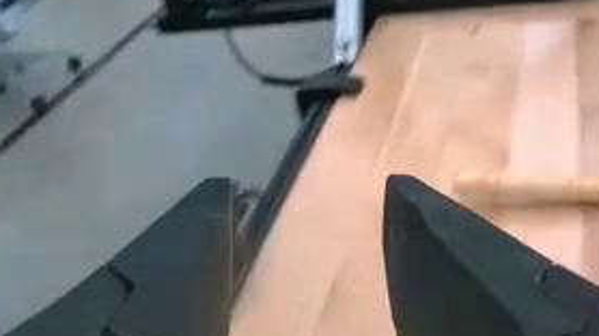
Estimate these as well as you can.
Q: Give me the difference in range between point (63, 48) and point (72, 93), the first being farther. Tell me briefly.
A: Roughly 52 cm farther from the camera.
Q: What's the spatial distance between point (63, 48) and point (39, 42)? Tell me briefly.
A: Roughly 27 cm in a straight line.
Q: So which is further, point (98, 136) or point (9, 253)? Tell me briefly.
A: Point (98, 136) is further away.
